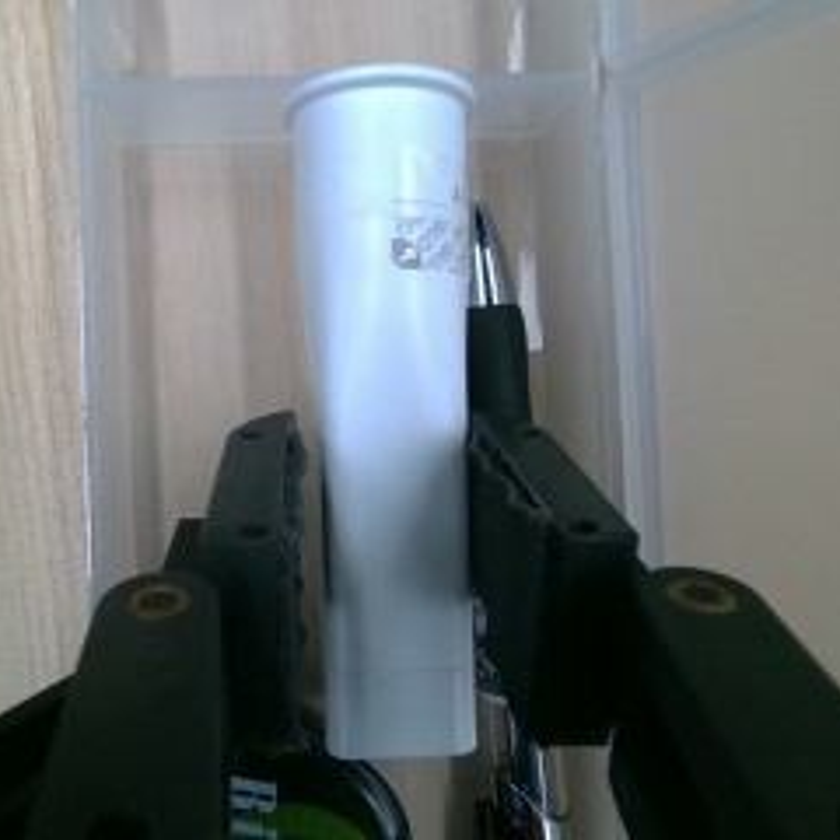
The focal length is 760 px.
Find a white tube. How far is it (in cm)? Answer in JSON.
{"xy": [376, 117], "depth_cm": 8.0}
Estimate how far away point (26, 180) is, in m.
0.119
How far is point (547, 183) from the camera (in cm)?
12.3
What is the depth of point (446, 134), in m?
0.082
